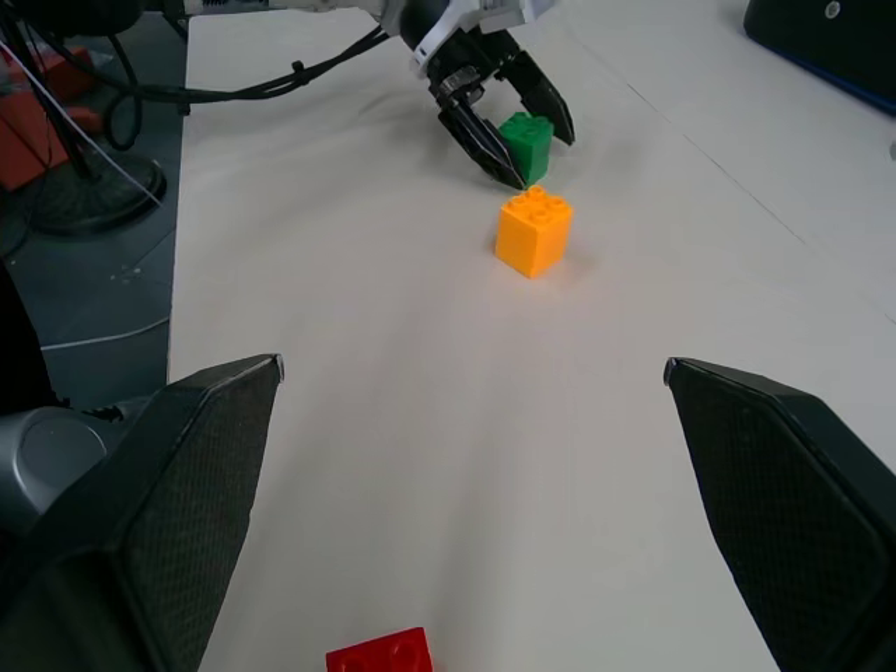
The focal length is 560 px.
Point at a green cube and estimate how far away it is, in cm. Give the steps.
Pixel: (527, 133)
Opposite edges: (519, 114), (547, 168)
Size in pixels = √((547 − 519)² + (168 − 114)²) = 61 px
True size ≈ 4.2 cm
Distance from the camera = focal length × true size ÷ size in pixels = 560 × 4.2 ÷ 61 = 38.6 cm
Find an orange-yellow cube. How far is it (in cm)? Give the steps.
Pixel: (536, 217)
Opposite edges: (514, 267), (552, 195)
Size in pixels = √((552 − 514)² + (267 − 195)²) = 81 px
True size ≈ 4.7 cm
Distance from the camera = focal length × true size ÷ size in pixels = 560 × 4.7 ÷ 81 = 32.5 cm
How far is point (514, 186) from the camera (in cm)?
37.8
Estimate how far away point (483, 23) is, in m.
0.327
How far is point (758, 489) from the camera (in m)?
0.073
